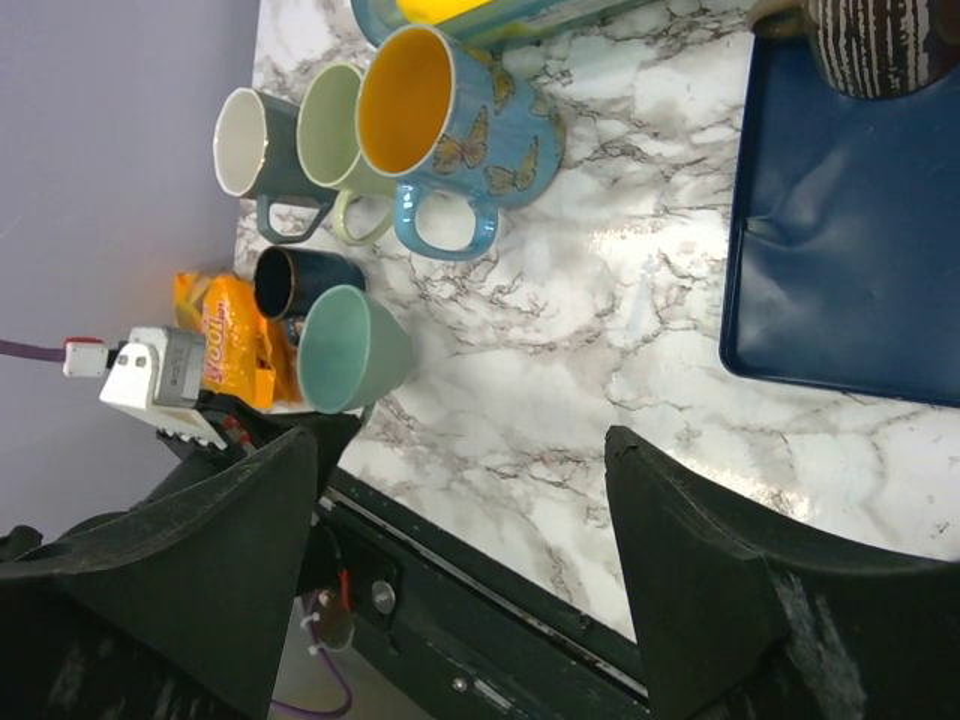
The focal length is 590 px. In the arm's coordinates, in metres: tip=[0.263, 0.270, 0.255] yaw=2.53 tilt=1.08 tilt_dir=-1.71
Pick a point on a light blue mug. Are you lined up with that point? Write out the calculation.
Light blue mug: pixel (447, 123)
Where the gripper would land if lowered straight down: (745, 404)
Offset right in the picture ≈ -0.112 m
Offset up in the picture ≈ 0.153 m
Picture right, in the arm's axes = (cos(yaw), sin(yaw)) = (cos(2.53), sin(2.53)) = (-0.819, 0.574)
Picture up, in the arm's axes = (-sin(yaw), cos(yaw)) = (-0.574, -0.819)
Move = offset right × picture right + offset up × picture up = -0.112 × (-0.819, 0.574) + 0.153 × (-0.574, -0.819) = (0.004, -0.190) m
New position = tip + move = (0.263, 0.270) + (0.004, -0.190) = (0.267, 0.080) m
Distance to move = √(0.004² + (-0.190)²) = 0.190 m
Lined up (within 0.02 m)? 0.190 ≥ 0.02, so no
